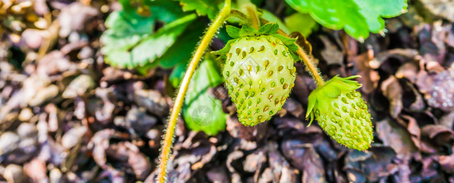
For my depth test, please say which of the small green strawberry @ [259, 71] and point [154, 104] is the farther object. point [154, 104]
Tell me the distance between the camera and the strawberry calyx @ [257, 33]. Give it in cm. 10.1 cm
Find the depth of the hairy stem @ [305, 60]. Give it in cm. 10.7 cm
Need depth of point [234, 129] from the camera. Give it in cm. 13.4 cm
Checking: how far is the hairy stem @ [305, 60] from the small green strawberry @ [259, 71]? Give it in cm. 1.7 cm
